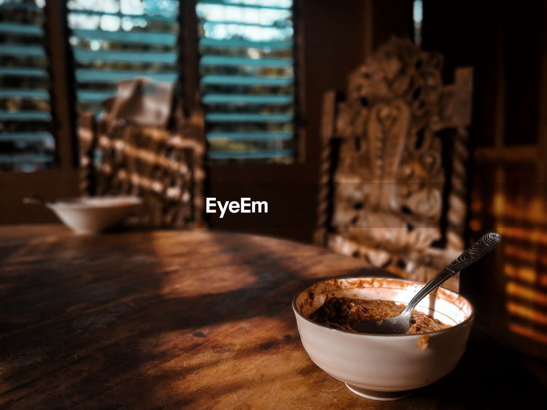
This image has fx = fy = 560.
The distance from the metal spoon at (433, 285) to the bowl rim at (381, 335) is 0.10 metres.
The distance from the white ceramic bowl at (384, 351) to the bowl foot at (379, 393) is 0.05 metres.
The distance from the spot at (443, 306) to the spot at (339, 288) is 0.09 metres.
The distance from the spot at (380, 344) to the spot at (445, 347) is 0.05 metres.
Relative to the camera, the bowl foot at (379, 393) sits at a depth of 0.41 metres.
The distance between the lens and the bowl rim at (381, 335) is 0.37 metres.
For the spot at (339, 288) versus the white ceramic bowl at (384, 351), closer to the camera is the white ceramic bowl at (384, 351).
